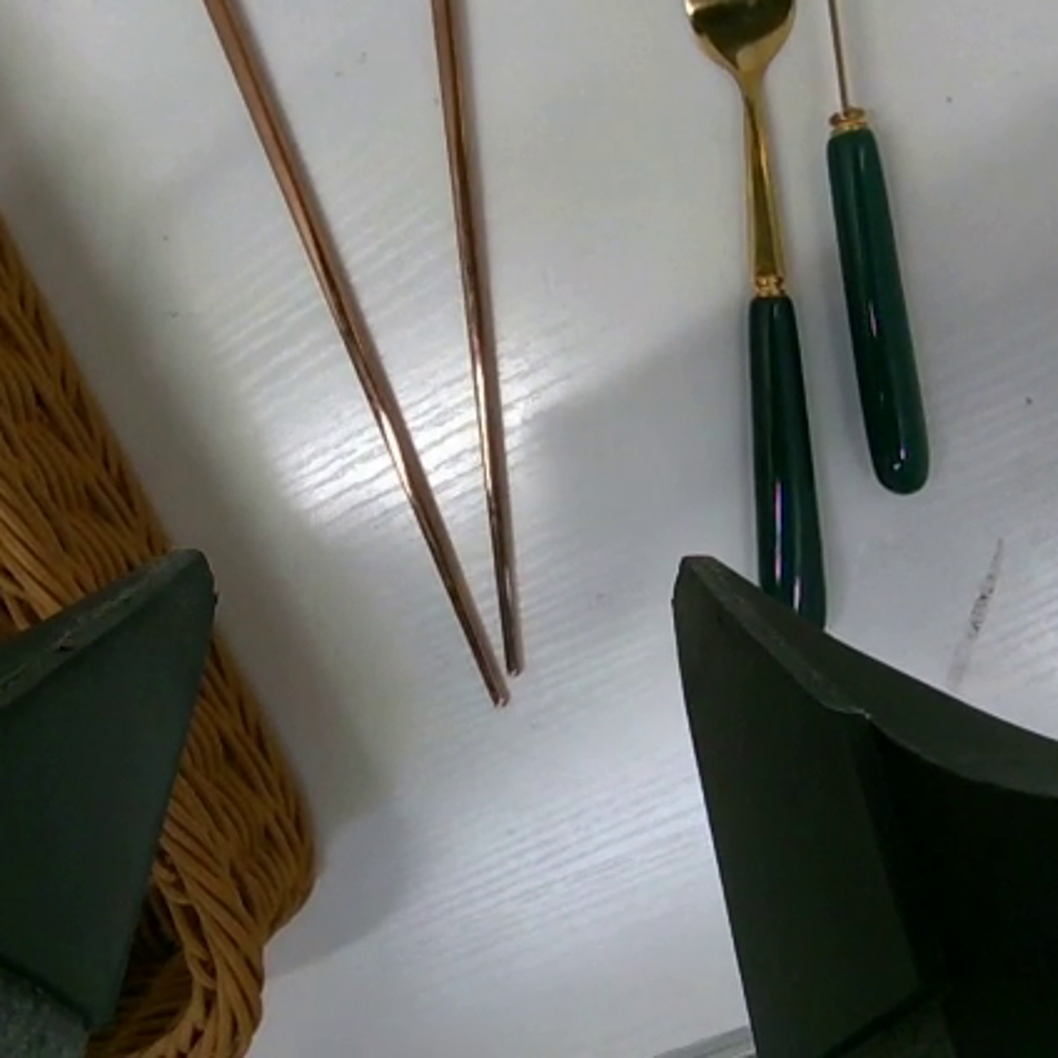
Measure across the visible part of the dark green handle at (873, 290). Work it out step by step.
Real size ≈ 8.2 cm
Edges: (848, 124), (905, 492)
Apparent size = √((905 − 848)² + (492 − 124)²) = 372 px
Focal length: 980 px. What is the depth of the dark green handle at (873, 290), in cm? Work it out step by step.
Depth = focal length × real size / apparent size = 980 × 8.2 / 372 = 21.6 cm
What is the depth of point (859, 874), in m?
0.078
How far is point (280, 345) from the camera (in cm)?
26.7
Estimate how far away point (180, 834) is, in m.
0.223
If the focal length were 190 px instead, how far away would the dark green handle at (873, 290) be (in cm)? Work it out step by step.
Depth = focal length × real size / apparent size = 190 × 8.2 / 372 = 4.2 cm
